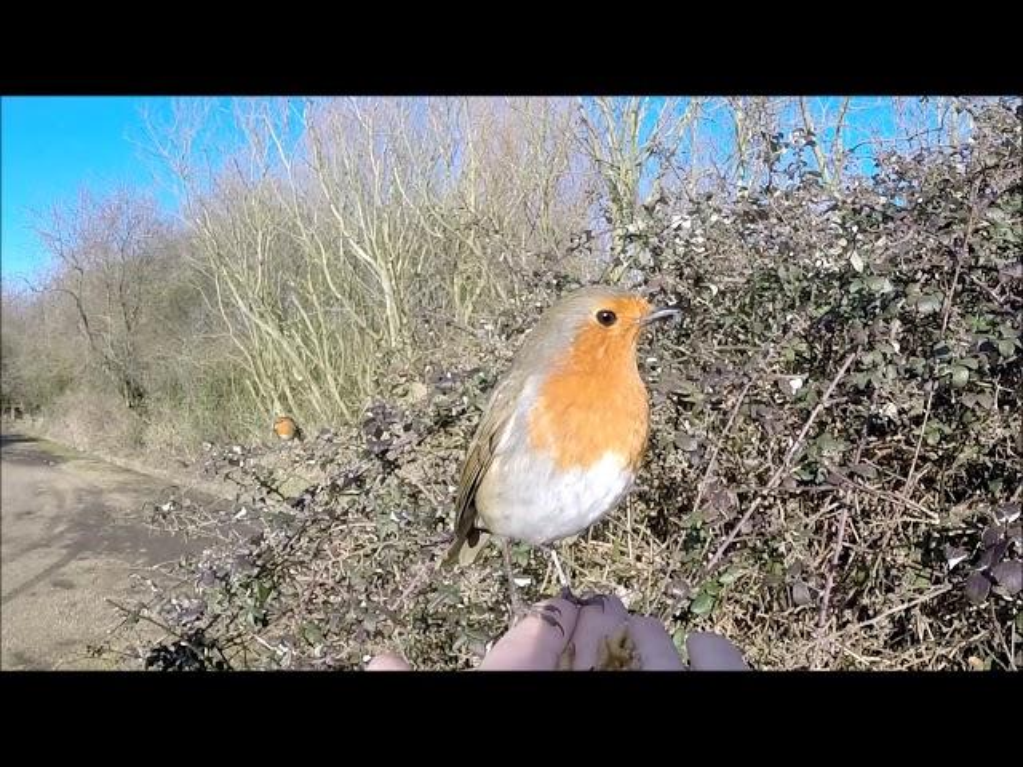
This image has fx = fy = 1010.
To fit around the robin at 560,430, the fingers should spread 54 millimetres.
